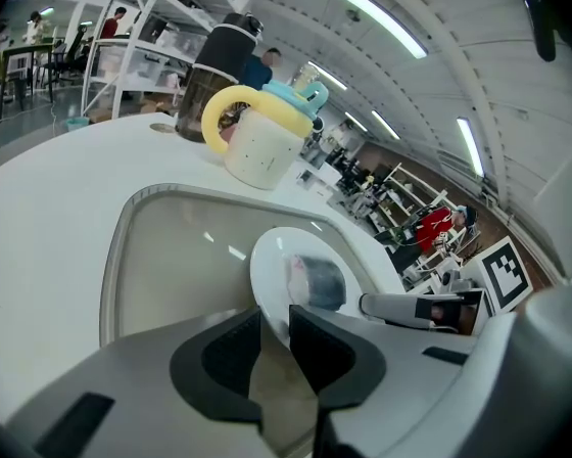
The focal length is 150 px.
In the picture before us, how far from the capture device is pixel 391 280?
351 millimetres

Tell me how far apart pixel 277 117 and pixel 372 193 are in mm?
3931

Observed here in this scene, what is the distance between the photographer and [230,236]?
0.16 metres

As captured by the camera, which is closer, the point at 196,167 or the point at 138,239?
the point at 138,239

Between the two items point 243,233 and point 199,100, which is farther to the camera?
point 199,100

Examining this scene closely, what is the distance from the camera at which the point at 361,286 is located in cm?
24.1

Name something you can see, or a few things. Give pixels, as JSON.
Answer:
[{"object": "dark bottle", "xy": [211, 69]}, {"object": "plate", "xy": [277, 263]}]

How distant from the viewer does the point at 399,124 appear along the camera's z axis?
340.8 centimetres

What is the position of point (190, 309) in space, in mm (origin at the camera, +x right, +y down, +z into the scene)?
(-67, 58, 92)

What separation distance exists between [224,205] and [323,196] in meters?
2.65

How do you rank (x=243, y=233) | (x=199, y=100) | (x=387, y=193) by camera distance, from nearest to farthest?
(x=243, y=233)
(x=199, y=100)
(x=387, y=193)

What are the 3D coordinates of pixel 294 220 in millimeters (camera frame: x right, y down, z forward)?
(15, -15, 262)

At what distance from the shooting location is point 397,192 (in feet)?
12.64

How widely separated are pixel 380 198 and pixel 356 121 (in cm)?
295.4

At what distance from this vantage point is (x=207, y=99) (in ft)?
0.69

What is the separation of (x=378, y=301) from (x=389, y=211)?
4.65m

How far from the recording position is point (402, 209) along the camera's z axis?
11.514ft

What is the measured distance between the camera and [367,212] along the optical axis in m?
3.96
